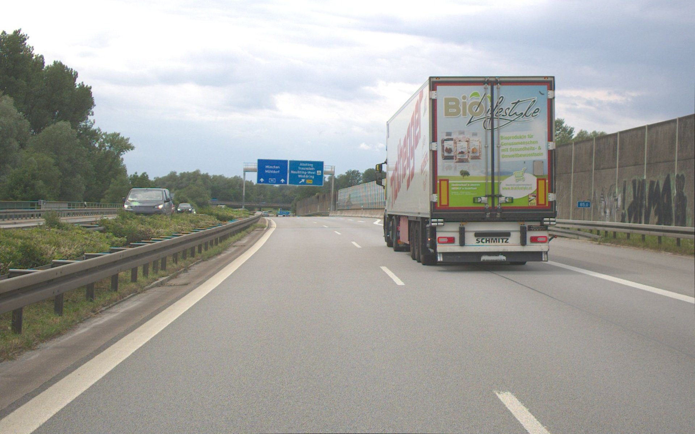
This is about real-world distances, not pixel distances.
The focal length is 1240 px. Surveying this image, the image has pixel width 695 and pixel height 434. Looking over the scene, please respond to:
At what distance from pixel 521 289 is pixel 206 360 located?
9350 mm

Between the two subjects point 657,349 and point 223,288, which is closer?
point 657,349

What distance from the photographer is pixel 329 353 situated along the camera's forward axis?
12.1 metres

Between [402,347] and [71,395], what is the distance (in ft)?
13.2

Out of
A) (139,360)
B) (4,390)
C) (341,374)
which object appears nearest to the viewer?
(4,390)

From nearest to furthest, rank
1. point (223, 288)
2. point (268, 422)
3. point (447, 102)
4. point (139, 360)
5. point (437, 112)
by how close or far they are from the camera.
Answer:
1. point (268, 422)
2. point (139, 360)
3. point (223, 288)
4. point (447, 102)
5. point (437, 112)

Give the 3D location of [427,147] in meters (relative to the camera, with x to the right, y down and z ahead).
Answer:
(1.90, -1.49, 28.58)

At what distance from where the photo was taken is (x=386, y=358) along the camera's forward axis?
11778mm

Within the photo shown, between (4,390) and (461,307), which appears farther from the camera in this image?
(461,307)

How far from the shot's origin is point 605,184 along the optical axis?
172 ft

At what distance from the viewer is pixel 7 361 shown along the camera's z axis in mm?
11276

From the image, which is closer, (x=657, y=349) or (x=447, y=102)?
(x=657, y=349)

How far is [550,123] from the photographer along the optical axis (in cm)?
2444

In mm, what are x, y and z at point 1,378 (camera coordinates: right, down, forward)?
(-2947, 1413, 10634)

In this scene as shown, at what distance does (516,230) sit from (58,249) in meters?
11.3

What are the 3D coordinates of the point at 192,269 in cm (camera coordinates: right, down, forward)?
(-322, 120, 2622)

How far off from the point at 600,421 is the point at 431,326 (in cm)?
624

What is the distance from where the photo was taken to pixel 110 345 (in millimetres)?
12905

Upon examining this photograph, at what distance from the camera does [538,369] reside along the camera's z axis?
11.0m

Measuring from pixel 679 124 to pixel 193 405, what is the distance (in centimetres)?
3556

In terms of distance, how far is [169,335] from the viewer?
13808 mm

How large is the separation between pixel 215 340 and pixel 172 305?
430 centimetres

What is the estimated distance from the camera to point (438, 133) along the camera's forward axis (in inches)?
1022
